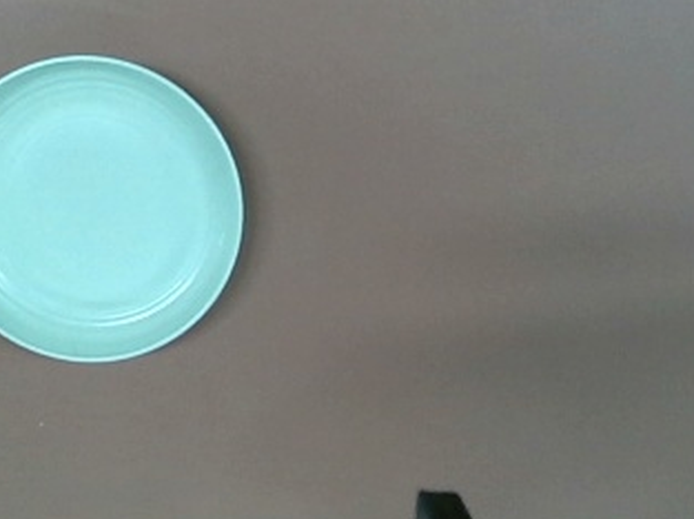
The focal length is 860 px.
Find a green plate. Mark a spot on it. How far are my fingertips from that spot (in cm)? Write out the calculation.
Where the fingertips would meet: pixel (170, 511), depth ≈ 16.4 cm
Green plate: pixel (87, 209), depth ≈ 56.6 cm
Forward = object depth - fingertip depth = 56.6 - 16.4 = 40.2 cm
Right of the fingertips ≈ -8.1 cm
Down from the fingertips ≈ -5.3 cm
Distance = √(forward² + right² + down²) = √(40.2² + (-8.1)² + (-5.3)²) = 41.3 cm
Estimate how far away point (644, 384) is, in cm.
58.9
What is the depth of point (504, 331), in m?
0.58
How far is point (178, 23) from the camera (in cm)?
54.9
